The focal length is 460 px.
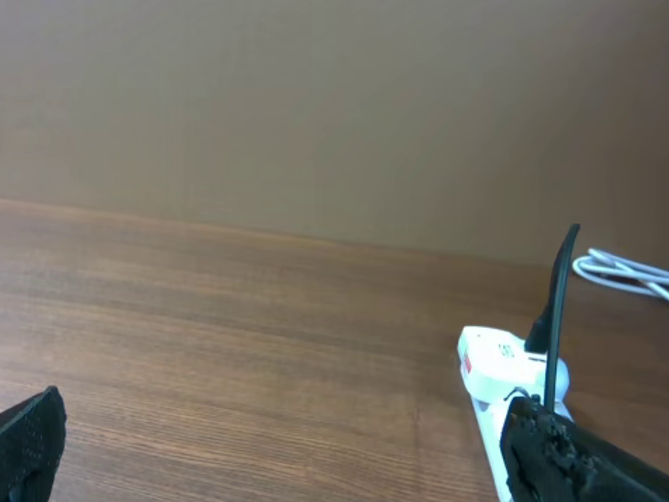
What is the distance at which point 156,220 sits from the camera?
62.1 cm

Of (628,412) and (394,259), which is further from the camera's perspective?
(394,259)

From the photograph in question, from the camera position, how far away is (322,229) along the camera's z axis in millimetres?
632

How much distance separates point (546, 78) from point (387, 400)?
1.354 ft

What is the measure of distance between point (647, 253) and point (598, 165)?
0.477 feet

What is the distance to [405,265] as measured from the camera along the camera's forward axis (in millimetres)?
595

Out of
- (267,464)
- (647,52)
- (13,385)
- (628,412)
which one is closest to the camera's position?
(267,464)

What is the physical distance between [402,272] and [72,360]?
376mm

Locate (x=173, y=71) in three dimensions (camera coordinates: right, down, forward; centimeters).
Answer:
(-20.0, -22.4, 54.6)

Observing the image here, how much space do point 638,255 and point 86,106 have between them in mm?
749

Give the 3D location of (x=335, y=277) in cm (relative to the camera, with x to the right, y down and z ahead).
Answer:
(-0.1, 3.1, 53.9)

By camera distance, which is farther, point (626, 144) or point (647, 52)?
point (626, 144)

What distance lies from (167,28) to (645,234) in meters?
0.650

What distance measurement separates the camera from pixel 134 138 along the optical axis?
1.912 feet

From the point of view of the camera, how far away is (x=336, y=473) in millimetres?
298

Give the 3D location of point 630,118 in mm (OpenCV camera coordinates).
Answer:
(340, -153, 562)

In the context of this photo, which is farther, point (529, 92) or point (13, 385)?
point (529, 92)

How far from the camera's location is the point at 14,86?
1.825 ft

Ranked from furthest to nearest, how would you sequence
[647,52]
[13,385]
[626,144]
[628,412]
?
[626,144], [647,52], [628,412], [13,385]

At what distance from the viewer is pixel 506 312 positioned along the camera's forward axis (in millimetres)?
518

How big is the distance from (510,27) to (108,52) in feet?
1.554

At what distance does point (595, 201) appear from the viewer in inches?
23.85

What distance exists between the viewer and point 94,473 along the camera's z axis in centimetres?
26.7
